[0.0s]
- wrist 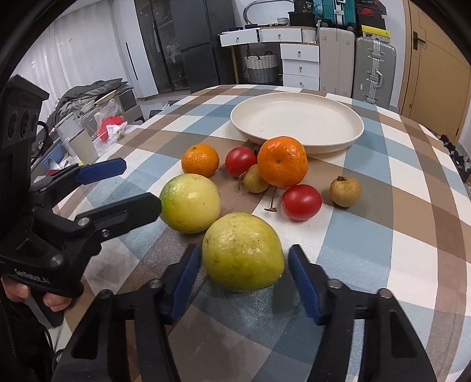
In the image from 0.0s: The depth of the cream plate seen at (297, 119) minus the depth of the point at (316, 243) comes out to 15 cm.
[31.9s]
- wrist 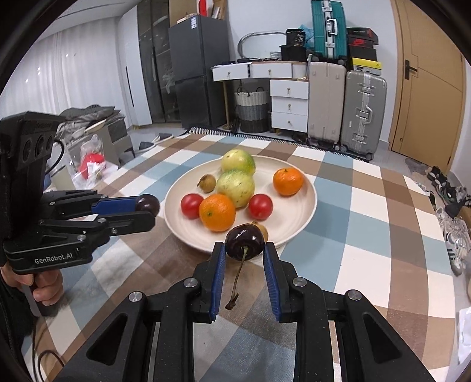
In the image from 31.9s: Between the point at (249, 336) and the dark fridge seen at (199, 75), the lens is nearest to the point at (249, 336).
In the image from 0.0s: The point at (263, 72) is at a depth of 179 cm.
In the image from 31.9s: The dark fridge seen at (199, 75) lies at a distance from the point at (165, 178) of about 220 cm.
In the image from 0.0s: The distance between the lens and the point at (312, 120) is 27 cm.
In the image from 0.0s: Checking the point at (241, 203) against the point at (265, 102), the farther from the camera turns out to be the point at (265, 102).
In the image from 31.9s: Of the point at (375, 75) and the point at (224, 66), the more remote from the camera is the point at (224, 66).
